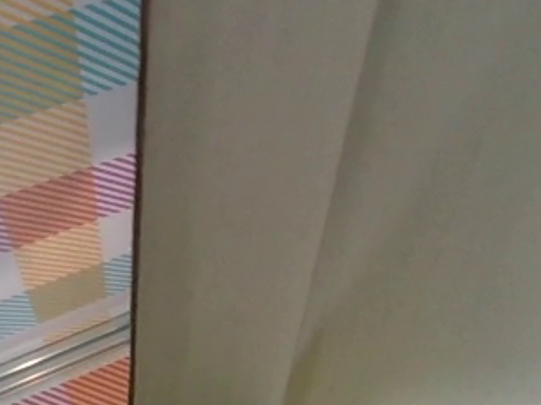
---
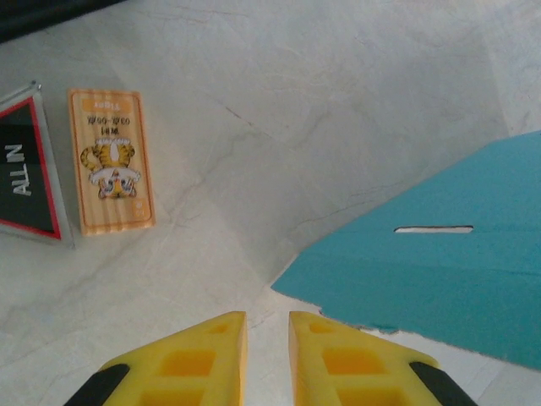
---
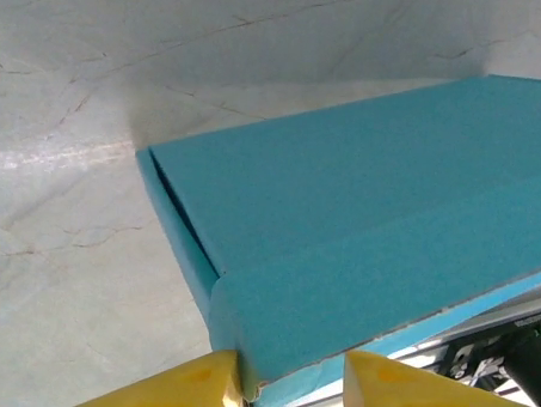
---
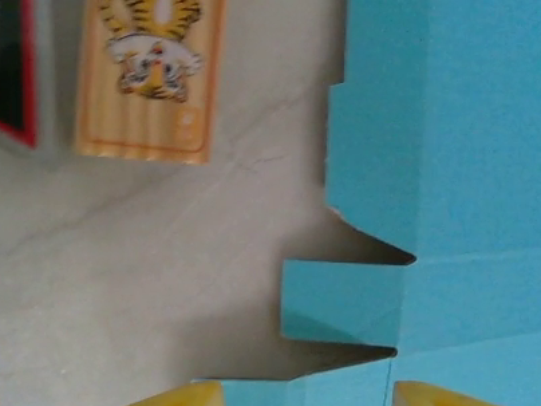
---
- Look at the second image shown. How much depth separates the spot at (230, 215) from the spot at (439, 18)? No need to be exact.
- Roughly 12 centimeters.
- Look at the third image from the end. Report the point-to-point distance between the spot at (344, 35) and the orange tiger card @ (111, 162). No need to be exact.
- Somewhere around 18 centimeters.
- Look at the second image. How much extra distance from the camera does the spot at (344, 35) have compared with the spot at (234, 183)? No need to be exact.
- It's 5 centimeters deeper.
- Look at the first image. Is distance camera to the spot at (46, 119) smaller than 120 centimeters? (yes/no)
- yes
